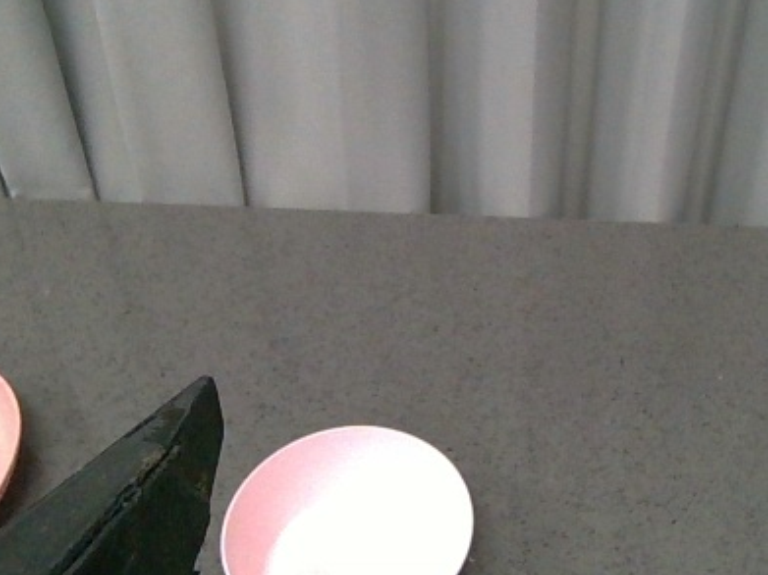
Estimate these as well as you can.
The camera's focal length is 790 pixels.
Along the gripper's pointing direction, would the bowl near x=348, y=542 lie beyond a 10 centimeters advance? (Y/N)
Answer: Y
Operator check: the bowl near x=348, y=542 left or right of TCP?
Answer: Left
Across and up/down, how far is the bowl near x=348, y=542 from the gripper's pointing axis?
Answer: Left 7.0 centimeters; down 28.9 centimeters
